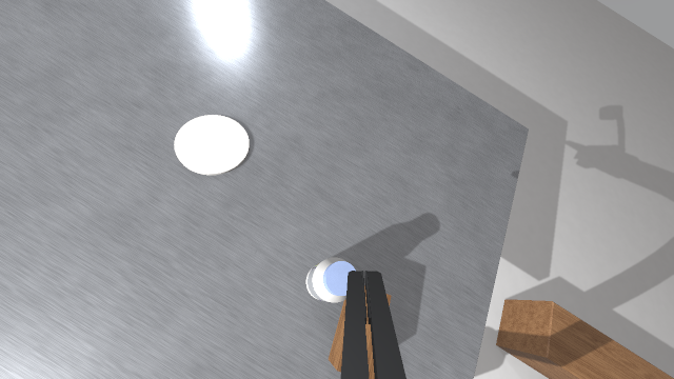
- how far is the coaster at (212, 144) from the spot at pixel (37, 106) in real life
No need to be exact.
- about 21 centimetres
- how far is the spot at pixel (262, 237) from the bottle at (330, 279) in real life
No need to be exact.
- about 13 centimetres
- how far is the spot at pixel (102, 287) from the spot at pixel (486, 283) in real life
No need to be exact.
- about 47 centimetres
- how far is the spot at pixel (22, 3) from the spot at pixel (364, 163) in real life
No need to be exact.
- about 54 centimetres
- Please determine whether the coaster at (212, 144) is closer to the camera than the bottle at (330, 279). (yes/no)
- no
